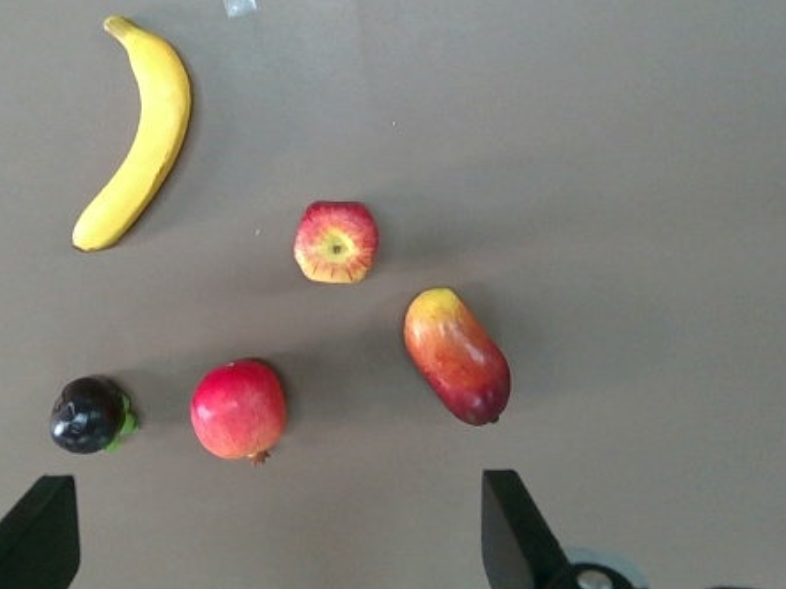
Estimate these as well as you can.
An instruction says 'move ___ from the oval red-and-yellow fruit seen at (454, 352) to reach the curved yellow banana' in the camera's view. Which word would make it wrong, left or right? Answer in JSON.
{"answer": "right"}

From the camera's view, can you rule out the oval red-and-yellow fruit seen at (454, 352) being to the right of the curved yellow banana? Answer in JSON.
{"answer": "no"}

